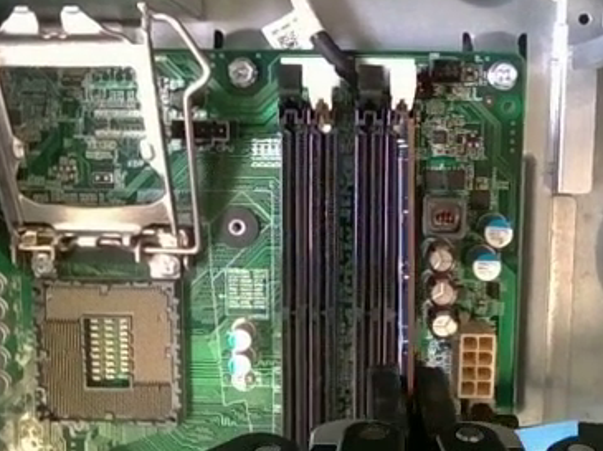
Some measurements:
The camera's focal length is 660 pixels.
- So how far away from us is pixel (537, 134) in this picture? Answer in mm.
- about 185 mm
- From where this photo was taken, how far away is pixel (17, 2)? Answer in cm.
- about 16.1 cm
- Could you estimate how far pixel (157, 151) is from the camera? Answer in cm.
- about 16.8 cm
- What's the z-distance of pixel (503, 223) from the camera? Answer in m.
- about 0.175 m
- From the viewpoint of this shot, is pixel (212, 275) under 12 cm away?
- no
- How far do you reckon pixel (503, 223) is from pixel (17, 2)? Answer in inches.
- about 5.3 in
